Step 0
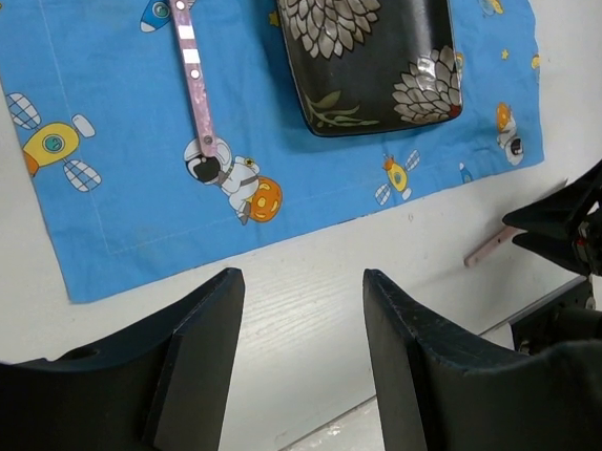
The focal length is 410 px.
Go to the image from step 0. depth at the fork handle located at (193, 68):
29.5 cm
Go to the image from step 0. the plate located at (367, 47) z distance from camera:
36.7 cm
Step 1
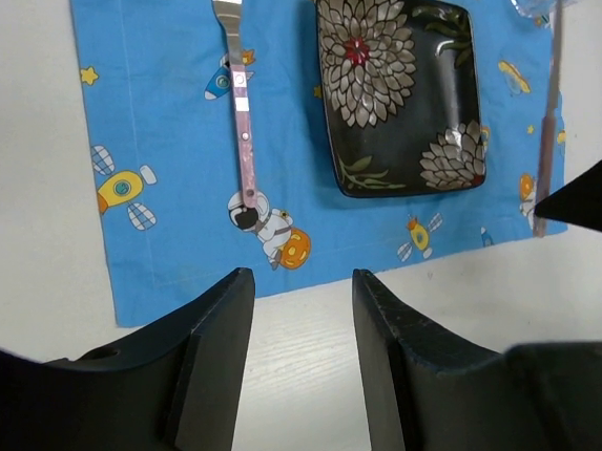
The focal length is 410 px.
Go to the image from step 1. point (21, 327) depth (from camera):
27.5 cm
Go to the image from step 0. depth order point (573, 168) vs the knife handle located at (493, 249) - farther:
point (573, 168)
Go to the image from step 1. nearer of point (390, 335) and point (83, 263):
point (390, 335)
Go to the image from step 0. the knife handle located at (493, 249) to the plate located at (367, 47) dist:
27.4 cm
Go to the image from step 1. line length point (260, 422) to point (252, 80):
28.9 cm
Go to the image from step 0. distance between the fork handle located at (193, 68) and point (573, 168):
53.9 cm
